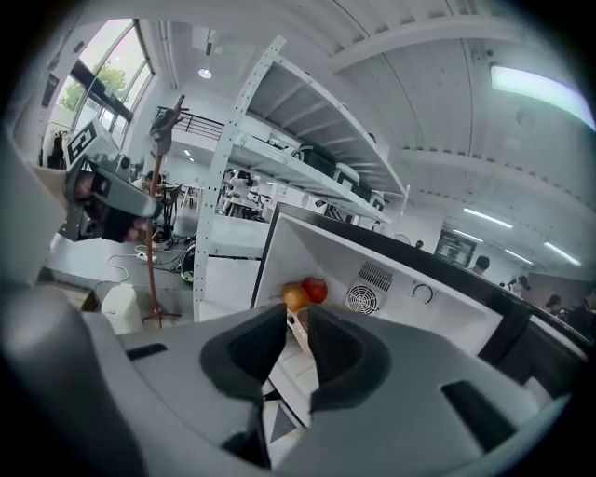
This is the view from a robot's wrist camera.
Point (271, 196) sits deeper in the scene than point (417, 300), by 5.7 metres.
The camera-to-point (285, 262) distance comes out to 0.4 metres.
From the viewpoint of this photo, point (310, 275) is 0.4 metres away.
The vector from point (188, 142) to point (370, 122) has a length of 6.1 metres.
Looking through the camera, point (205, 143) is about 4.3 metres away.
